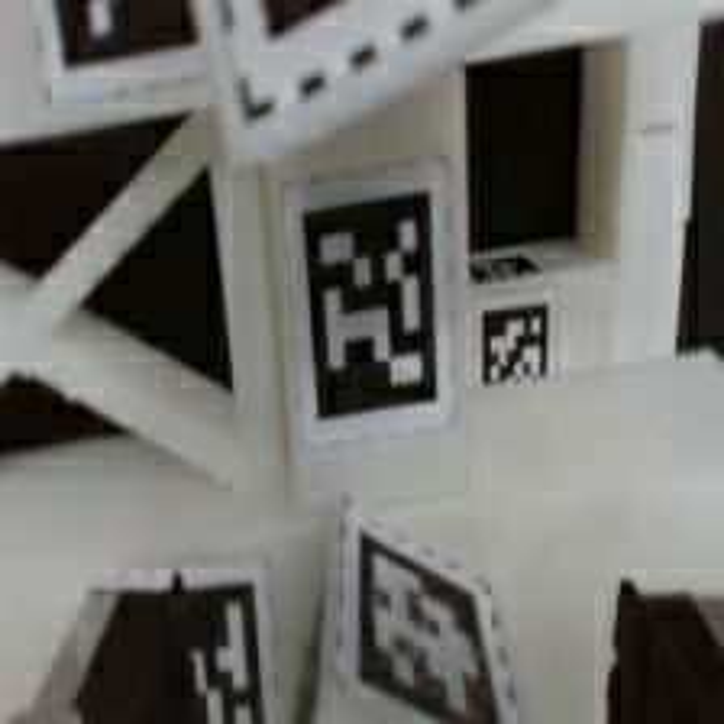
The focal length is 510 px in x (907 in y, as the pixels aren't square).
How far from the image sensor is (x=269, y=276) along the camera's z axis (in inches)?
3.43

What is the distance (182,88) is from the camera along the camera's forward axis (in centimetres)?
7.4

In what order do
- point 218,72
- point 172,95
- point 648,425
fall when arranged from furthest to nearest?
point 648,425
point 172,95
point 218,72

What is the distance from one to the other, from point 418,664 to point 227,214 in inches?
1.97

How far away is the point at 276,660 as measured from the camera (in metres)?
0.09

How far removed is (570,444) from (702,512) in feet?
0.07

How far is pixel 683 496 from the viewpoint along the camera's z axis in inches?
3.45

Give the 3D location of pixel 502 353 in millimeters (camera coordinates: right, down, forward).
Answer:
(42, 0, 159)

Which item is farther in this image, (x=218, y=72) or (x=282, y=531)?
(x=282, y=531)

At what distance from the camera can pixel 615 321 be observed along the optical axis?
158 mm

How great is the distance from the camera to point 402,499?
0.09m

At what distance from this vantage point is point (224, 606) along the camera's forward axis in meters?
0.09

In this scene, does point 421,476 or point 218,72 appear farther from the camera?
point 421,476

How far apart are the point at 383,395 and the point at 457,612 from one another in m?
0.02

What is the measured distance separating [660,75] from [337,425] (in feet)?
0.39

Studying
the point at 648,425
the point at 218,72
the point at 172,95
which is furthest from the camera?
the point at 648,425

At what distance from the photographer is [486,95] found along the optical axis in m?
0.17

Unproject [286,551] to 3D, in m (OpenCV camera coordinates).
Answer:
(-0.014, 0.019, 0.087)

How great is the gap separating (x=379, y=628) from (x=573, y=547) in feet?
0.13

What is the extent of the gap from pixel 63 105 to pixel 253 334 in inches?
1.33

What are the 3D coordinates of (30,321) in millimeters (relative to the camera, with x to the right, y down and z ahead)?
(-58, -3, 88)

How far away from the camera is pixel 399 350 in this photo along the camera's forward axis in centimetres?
8.2

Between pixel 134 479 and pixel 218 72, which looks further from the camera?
pixel 134 479
